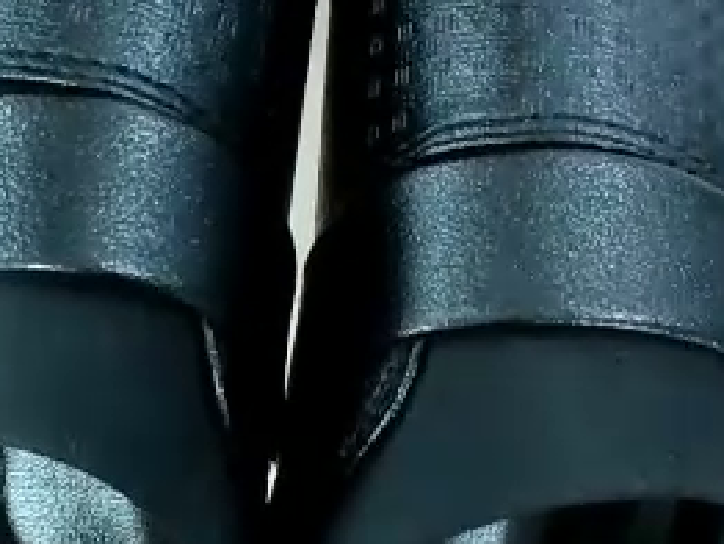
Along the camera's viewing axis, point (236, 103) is 12.7 centimetres out.
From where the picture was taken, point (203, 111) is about 12.3 centimetres away.
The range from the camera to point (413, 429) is 11.1 centimetres.
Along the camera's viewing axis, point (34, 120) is 11.2 centimetres out.
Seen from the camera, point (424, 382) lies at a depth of 11.2 centimetres.
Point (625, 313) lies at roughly 11.1 centimetres from the camera.
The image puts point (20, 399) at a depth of 10.2 centimetres.
